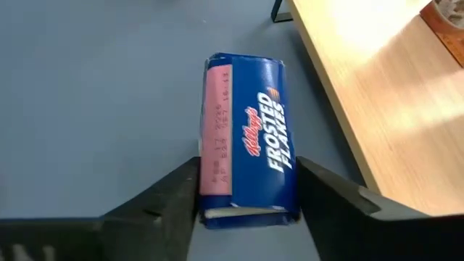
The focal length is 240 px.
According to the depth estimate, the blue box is 3.5 inches from the camera.
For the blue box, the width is 1.5 inches.
